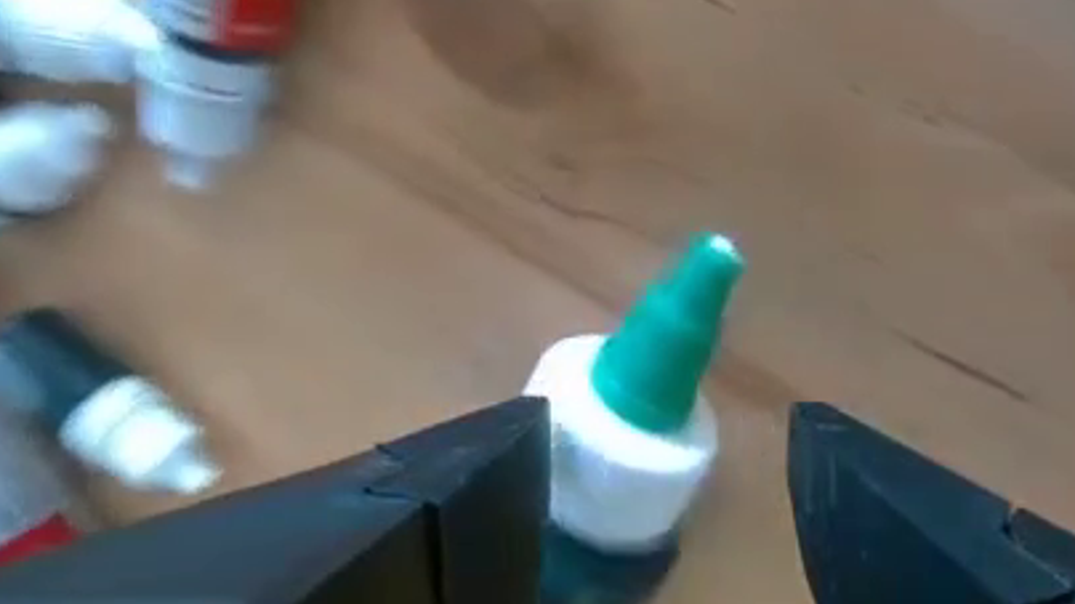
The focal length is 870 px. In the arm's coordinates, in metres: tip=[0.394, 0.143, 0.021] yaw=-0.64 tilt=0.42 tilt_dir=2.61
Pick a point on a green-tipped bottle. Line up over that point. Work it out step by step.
Green-tipped bottle: at (634, 424)
Spot straight below the gripper: (709, 394)
Offset right in the image ≈ -0.009 m
Offset up in the image ≈ -0.004 m
Image right, in the arm's axes = (cos(yaw), sin(yaw)) = (cos(-0.64), sin(-0.64)) = (0.802, -0.597)
Image up, in the arm's axes = (-sin(yaw), cos(yaw)) = (0.597, 0.802)
Move = offset right * image right + offset up * image up = -0.009 * (0.802, -0.597) + (-0.004) * (0.597, 0.802) = (-0.010, 0.002) m
Target = tip + move = (0.394, 0.143) + (-0.010, 0.002) = (0.384, 0.145) m
Distance to move = sqrt((-0.010)^2 + 0.002^2) = 0.010 m
Lined up already (within 0.02 m)? 0.010 < 0.02, so yes
